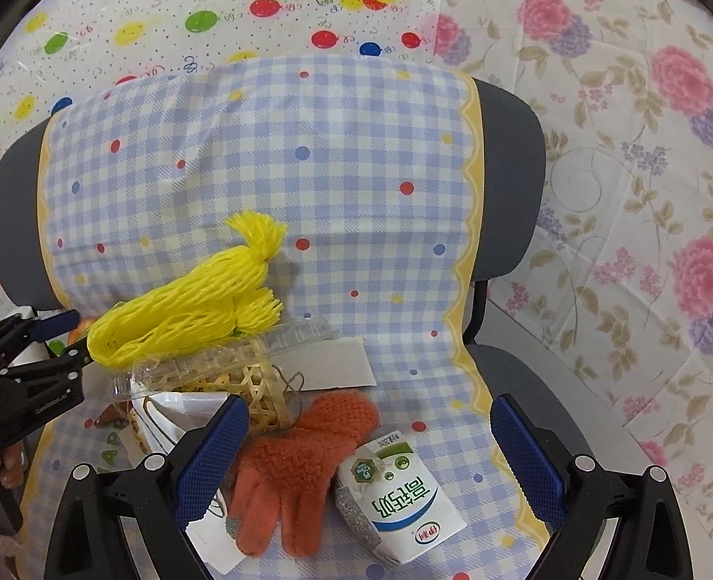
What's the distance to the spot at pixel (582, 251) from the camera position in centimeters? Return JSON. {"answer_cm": 37.6}
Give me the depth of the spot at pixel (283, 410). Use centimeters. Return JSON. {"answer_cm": 22.2}
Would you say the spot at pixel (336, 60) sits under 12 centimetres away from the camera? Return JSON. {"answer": false}
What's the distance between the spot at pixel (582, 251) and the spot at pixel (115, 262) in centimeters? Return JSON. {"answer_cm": 63.9}
